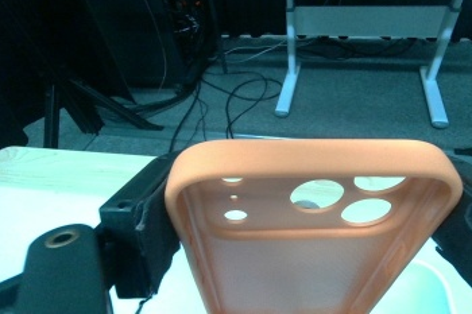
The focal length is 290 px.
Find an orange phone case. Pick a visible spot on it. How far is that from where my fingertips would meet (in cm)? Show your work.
Where the fingertips would meet: at (297, 168), depth ≈ 11.2 cm
Orange phone case: at (290, 256), depth ≈ 9.5 cm
Forward = object depth - fingertip depth = 9.5 - 11.2 = -1.7 cm
Right of the fingertips ≈ -0.4 cm
Down from the fingertips ≈ 2.8 cm
Total distance = √(forward² + right² + down²) = √((-1.7)² + (-0.4)² + 2.8²) = 3.3 cm
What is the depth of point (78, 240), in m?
0.061
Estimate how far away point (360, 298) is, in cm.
12.6
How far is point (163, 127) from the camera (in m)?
1.496
